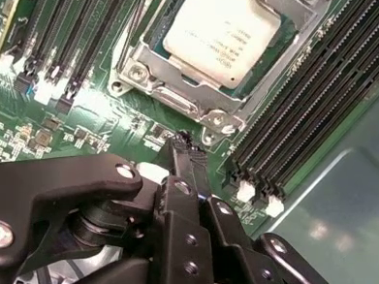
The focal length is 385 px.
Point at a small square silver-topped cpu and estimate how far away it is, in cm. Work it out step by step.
Pixel: (221, 29)
Edges: (182, 5), (259, 57)
Span in pixels = √((259 − 182)² + (57 − 5)²) = 93 px
True span ≈ 4.2 cm
Distance from the camera = focal length × true span ÷ span in pixels = 385 × 4.2 ÷ 93 = 17.4 cm
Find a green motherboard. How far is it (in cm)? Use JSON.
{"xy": [86, 122], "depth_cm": 20.1}
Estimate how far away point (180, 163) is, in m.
0.15
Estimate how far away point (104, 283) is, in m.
0.08
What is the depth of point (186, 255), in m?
0.09
